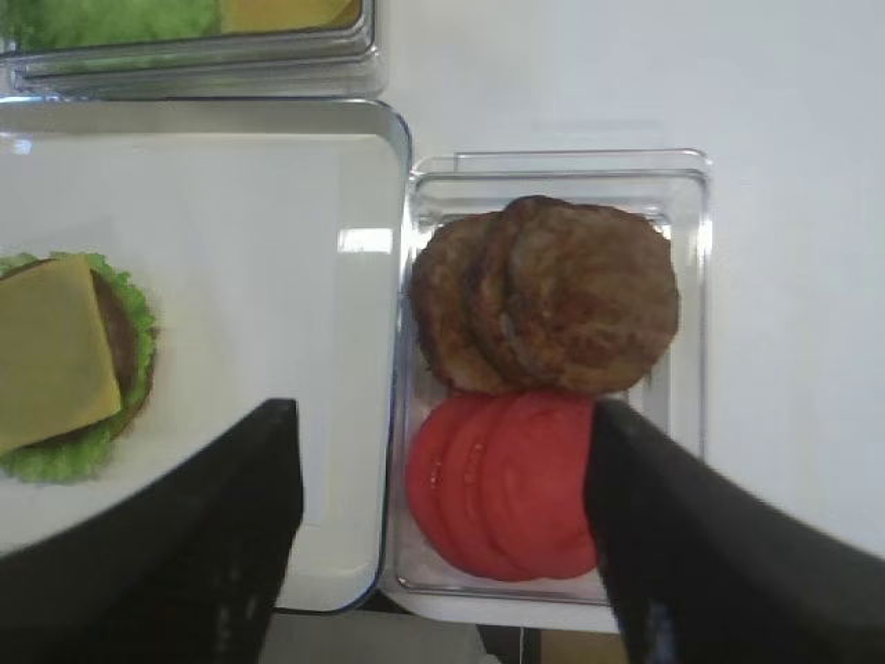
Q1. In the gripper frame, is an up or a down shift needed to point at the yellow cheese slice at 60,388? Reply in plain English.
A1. To aim directly at the yellow cheese slice at 60,388, the end effector must shift, in its own frame, down.

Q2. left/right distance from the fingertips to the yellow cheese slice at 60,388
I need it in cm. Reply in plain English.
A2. The arm's lateral step to align the jaws with the yellow cheese slice at 60,388 is 18.2 cm left.

